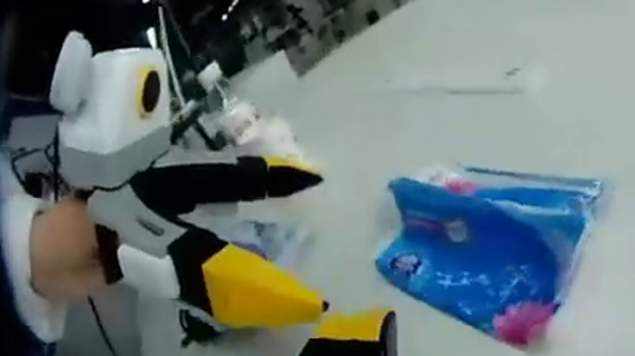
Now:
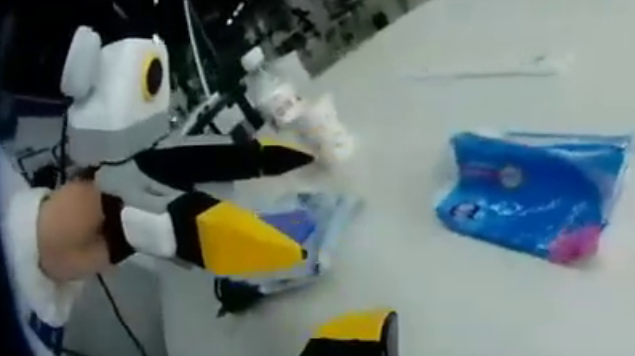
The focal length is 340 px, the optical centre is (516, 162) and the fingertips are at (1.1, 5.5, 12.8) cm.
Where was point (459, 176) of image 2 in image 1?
[402, 224]
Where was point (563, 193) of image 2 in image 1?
[514, 256]
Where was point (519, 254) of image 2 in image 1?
[460, 324]
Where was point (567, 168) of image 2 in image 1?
[517, 227]
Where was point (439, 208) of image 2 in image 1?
[378, 260]
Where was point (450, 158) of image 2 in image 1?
[391, 204]
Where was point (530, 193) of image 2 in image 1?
[477, 251]
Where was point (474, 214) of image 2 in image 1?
[416, 269]
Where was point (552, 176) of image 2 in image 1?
[501, 233]
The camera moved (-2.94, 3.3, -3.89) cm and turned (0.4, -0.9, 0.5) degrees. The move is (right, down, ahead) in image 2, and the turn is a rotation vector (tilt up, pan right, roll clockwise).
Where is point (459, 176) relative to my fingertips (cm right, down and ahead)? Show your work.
Match in image 1: (402, 224)
Lens distortion: too large to triangulate
Depth by eye ≈ 25.7 cm
Right of the camera = (x - centre x) * depth / focal length = (459 - 516) * 25.7 / 340 = -4.3 cm
Down from the camera = (y - centre y) * depth / focal length = (176 - 162) * 25.7 / 340 = 1.1 cm
From the fingertips = (right, down, depth) - fingertips = (-4.3, 1.1, 25.7) - (1.1, 5.5, 12.8) = (-5.4, -4.4, 12.9) cm
Between the fingers? no
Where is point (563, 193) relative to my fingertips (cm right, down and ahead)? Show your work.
Match in image 1: (514, 256)
Lens distortion: small
Without the rotation = (514, 256) rotated by (-0.4, 0.9, -0.5) degrees = (520, 259)
Shift in y = 259 - 193 = 66 px
Pixels from centre = 259 - 162 = 97 px
Depth = (focal length * move down - pixels from centre * move ahead) / shift = (340 * 3.3 - 97 * (-3.89)) / 66 = (1122 - (-377.33)) / 66 = 1499.33 / 66 = 22.7 cm
Right of the camera = (x - centre x) * depth / focal length = (563 - 516) * 22.7 / 340 = 3.1 cm
Down from the camera = (y - centre y) * depth / focal length = (193 - 162) * 22.7 / 340 = 2.1 cm
From the fingertips = (right, down, depth) - fingertips = (3.1, 2.1, 22.7) - (1.1, 5.5, 12.8) = (2.0, -3.4, 9.9) cm
Between the fingers? no
